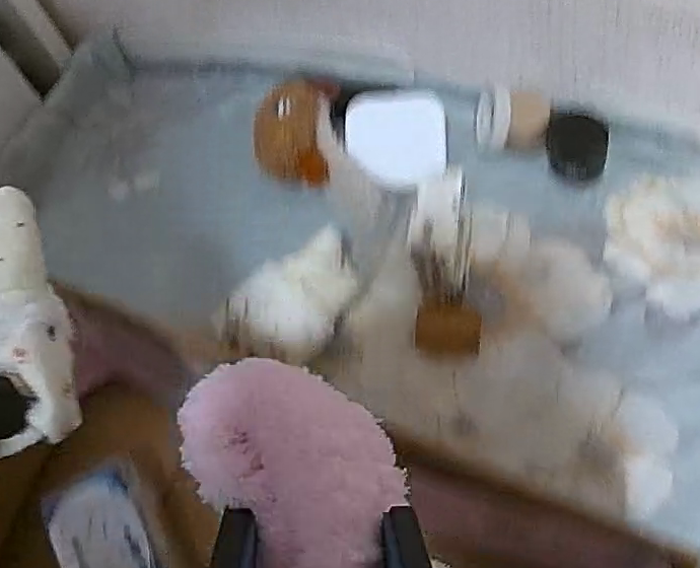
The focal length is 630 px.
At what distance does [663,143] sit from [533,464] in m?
0.200

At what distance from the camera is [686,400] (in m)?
0.261

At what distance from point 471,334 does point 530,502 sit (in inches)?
4.98

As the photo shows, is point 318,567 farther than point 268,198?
No

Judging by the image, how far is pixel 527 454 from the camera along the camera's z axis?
26.6 cm

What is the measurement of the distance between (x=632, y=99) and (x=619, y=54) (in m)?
0.032

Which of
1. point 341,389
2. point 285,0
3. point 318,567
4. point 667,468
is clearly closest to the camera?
point 318,567

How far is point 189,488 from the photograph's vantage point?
290 mm

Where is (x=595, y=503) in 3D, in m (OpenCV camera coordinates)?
(0.109, 0.093, 0.248)

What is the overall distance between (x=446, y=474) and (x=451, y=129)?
24.9 cm

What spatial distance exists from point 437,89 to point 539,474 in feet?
0.795

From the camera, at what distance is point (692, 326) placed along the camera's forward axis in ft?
0.914

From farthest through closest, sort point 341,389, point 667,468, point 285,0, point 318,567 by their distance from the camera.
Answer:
point 285,0 → point 341,389 → point 667,468 → point 318,567

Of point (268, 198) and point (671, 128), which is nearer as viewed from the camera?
point (671, 128)

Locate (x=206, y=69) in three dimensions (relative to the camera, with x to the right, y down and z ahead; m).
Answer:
(-0.107, -0.168, 0.454)

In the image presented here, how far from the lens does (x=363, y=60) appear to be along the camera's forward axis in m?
0.386

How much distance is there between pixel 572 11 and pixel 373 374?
0.705 feet

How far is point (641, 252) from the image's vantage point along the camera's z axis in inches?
12.01

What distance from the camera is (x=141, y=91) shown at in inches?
18.53

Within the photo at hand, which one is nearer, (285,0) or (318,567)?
(318,567)

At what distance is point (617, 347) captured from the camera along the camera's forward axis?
0.927ft

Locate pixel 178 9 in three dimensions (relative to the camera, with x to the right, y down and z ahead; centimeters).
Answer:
(-11.9, -20.0, 40.7)

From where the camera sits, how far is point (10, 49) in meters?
0.437
